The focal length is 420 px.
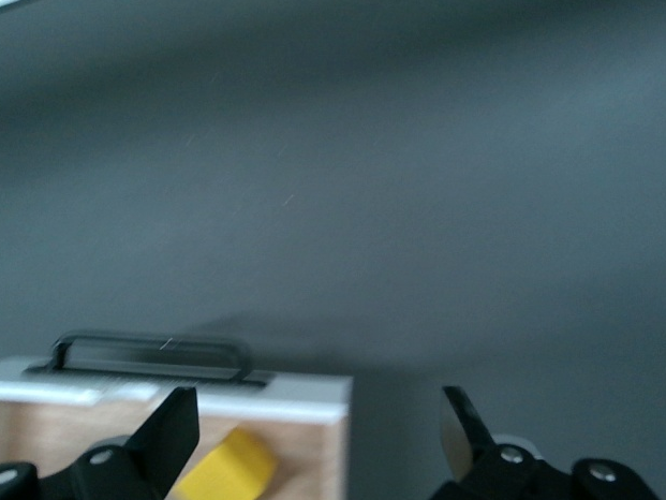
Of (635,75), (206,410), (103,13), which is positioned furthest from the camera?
(103,13)

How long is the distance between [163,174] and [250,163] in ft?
0.335

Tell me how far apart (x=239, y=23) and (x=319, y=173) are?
19.1 centimetres

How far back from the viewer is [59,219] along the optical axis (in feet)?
1.603

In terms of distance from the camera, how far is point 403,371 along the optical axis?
458 mm

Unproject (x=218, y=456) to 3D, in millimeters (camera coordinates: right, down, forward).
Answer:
(-98, 175, 350)

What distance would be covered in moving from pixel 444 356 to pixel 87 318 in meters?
0.415

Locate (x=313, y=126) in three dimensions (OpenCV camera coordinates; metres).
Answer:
(-0.021, -0.137, 0.461)

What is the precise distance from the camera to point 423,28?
44.9 cm

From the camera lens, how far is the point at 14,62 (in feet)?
1.612

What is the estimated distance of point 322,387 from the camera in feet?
1.213

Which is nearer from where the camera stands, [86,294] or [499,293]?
[499,293]

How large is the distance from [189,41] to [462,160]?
334mm

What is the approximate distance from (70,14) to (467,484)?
0.611 m

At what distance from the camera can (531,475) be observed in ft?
0.315

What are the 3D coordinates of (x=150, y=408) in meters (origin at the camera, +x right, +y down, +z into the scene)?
(-0.176, 0.153, 0.399)

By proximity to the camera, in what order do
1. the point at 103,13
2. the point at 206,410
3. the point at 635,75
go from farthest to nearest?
the point at 103,13, the point at 635,75, the point at 206,410

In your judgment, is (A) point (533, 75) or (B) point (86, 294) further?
(B) point (86, 294)

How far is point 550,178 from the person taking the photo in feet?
1.446

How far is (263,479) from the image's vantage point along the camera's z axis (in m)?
0.363

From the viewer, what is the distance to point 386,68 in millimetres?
453

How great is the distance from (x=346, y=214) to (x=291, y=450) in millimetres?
247
